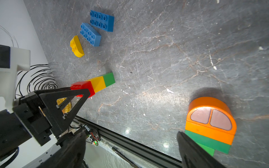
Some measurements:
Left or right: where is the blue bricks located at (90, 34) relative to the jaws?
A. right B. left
B

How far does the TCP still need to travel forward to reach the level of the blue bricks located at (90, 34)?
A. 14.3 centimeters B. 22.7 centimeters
B

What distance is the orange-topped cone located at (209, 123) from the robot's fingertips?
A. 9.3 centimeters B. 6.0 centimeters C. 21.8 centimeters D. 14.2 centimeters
D

